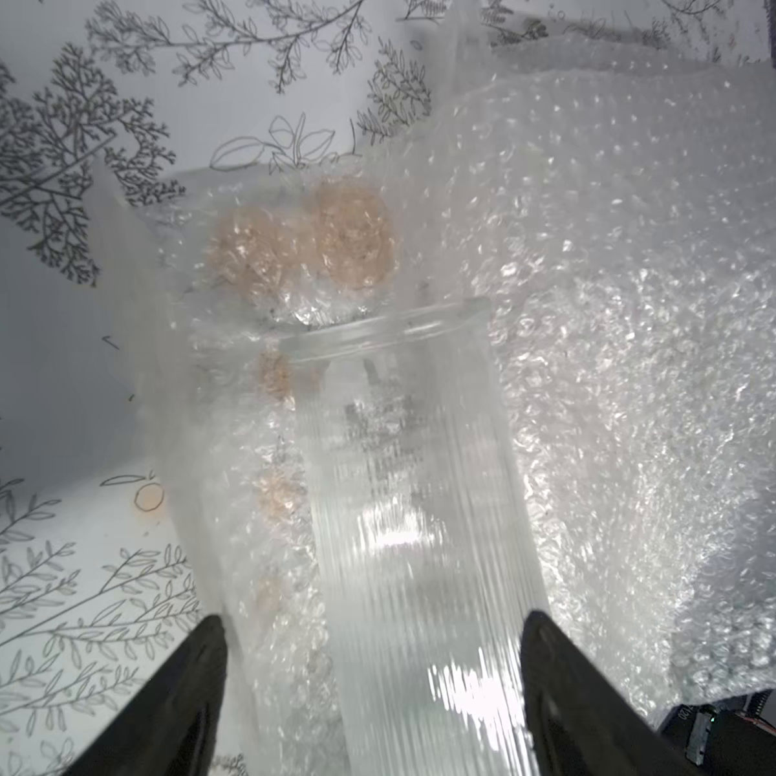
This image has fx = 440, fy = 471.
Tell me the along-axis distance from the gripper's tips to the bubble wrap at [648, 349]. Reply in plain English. The forward distance from the fingertips along the approach axis to the bubble wrap at [648, 349] is 10.3cm.
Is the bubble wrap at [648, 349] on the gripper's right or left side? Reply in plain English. In this image, the bubble wrap at [648, 349] sits on the gripper's right.
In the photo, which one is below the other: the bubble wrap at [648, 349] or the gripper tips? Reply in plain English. The gripper tips appear below the bubble wrap at [648, 349] in the photo.
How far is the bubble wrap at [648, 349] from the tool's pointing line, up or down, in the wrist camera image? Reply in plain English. In the wrist view, the vertical jog that puts the tool tip in line with the bubble wrap at [648, 349] is 2.0cm up.
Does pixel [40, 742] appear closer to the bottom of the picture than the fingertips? Yes.
